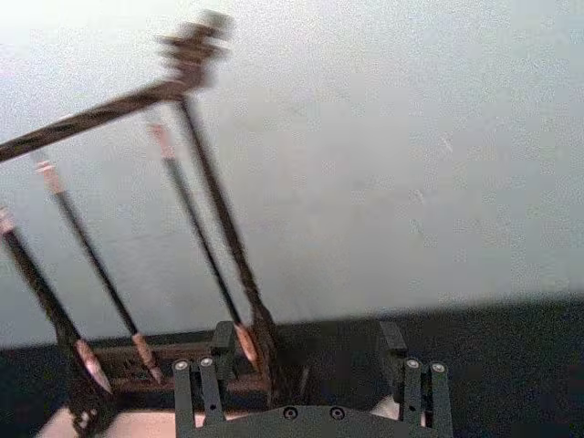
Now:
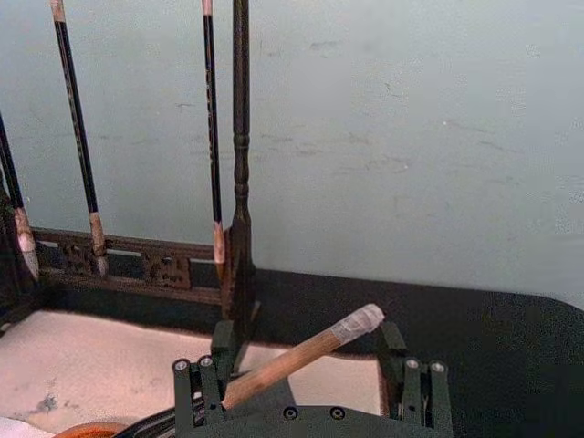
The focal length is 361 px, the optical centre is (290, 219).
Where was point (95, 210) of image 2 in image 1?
[135, 331]
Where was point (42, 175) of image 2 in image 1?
[99, 280]
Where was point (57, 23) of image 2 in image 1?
[56, 195]
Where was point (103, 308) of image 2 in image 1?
[173, 400]
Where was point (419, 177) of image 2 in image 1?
[437, 203]
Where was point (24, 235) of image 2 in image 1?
[89, 361]
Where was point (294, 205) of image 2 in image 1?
[321, 257]
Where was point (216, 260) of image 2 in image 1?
[249, 357]
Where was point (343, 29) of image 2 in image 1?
[315, 86]
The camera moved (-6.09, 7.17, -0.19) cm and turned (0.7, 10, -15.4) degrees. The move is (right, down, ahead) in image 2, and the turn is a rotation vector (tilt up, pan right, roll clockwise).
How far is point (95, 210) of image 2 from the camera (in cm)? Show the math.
Match in image 1: (135, 331)
Lens distortion: small
Corrected for the turn = (135, 331) rotated by (-0.7, -10, 15.4) degrees = (25, 289)
Shift in y = 289 - 210 = 79 px
Pixels from centre = 289 - 219 = 70 px
Depth = (focal length * move down - pixels from centre * move ahead) / shift = (361 * 7.17 - 70 * (-0.19)) / 79 = (2588.37 - (-13.3)) / 79 = 2601.67 / 79 = 32.9 cm
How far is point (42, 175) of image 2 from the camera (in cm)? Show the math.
Match in image 1: (99, 280)
Lens distortion: small
Corrected for the turn = (99, 280) rotated by (-0.7, -10, 15.4) degrees = (-2, 224)
Shift in y = 224 - 175 = 49 px
Pixels from centre = 224 - 219 = 5 px
Depth = (focal length * move down - pixels from centre * move ahead) / shift = (361 * 7.17 - 5 * (-0.19)) / 49 = (2588.37 - (-0.95)) / 49 = 2589.32 / 49 = 52.8 cm
